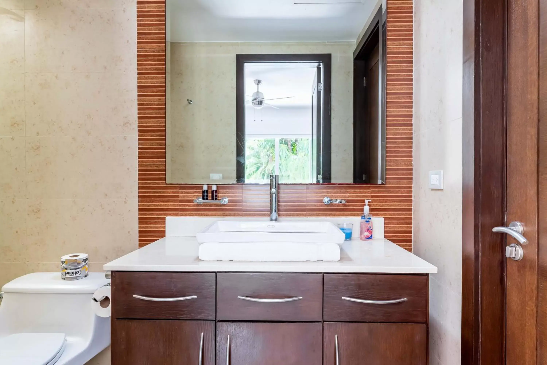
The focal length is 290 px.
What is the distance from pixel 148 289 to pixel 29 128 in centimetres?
122

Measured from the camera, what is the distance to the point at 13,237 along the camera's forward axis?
161 centimetres

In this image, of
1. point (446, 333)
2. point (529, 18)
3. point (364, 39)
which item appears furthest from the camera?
point (364, 39)

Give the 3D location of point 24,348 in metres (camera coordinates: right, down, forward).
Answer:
(-1.05, 0.70, 1.22)

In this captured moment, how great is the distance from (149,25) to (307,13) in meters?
0.86

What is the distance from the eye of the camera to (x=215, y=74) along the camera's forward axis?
1579 mm

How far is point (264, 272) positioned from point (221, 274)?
0.52ft

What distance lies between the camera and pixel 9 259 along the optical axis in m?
1.61

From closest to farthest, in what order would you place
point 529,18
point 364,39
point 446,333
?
point 529,18 < point 446,333 < point 364,39

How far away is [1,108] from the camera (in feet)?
5.19

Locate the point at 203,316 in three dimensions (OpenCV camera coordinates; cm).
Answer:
(-25, 48, 106)

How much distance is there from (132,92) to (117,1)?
0.49m

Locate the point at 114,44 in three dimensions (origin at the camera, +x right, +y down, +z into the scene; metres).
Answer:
(-0.86, -0.75, 1.58)

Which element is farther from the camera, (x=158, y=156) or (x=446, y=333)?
(x=158, y=156)

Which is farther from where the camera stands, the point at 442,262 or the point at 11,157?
the point at 11,157

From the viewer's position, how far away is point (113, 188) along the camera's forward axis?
1.60m

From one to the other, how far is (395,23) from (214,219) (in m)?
1.43

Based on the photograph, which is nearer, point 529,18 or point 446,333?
point 529,18

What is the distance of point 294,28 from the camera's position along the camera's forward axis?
61.2 inches

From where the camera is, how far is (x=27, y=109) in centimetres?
159

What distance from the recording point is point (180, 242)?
145 cm

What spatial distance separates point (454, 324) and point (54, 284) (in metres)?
1.77

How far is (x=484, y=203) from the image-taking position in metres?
0.97
